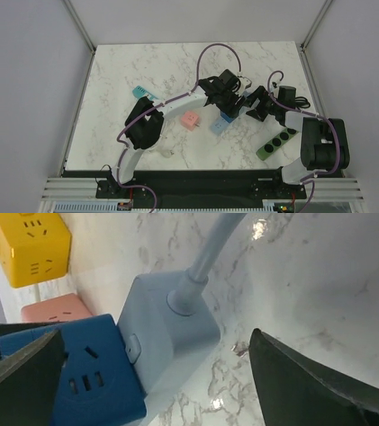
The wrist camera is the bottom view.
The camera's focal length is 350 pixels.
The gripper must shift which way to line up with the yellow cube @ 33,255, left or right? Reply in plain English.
Left for the yellow cube @ 33,255.

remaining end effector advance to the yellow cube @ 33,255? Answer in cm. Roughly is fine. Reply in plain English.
16 centimetres more.

